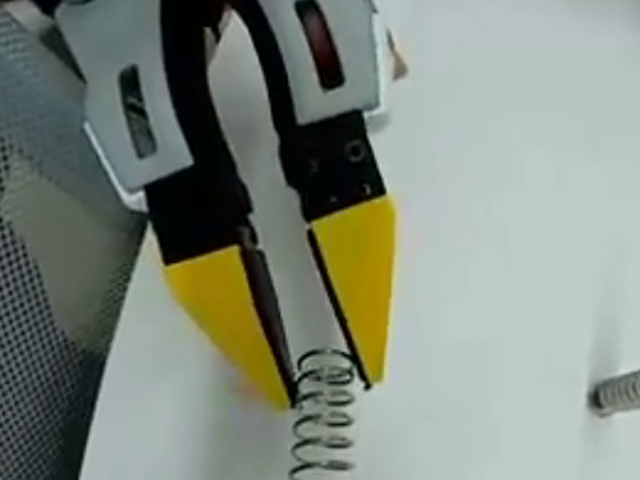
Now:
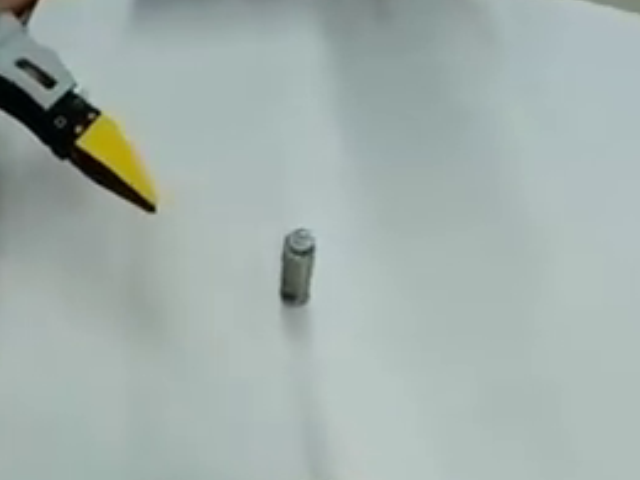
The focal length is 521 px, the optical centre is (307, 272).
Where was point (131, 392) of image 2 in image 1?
out of view
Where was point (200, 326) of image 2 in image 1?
[487, 417]
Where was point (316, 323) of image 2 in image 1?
[610, 443]
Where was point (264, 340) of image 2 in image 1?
[553, 453]
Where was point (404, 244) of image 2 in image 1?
out of view
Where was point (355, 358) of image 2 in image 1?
out of view
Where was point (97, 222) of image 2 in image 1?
hidden
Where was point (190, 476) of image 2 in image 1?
out of view
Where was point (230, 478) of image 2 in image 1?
out of view
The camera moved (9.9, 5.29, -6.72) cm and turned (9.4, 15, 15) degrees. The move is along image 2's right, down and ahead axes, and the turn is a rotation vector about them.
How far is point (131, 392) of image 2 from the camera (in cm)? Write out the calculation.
Same point in image 1: out of view, so can't triangulate
Depth by eye ≈ 25.8 cm
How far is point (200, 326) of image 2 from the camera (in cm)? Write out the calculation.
Same point in image 1: (487, 417)
Lens distortion: too large to triangulate
Depth by eye ≈ 28.0 cm
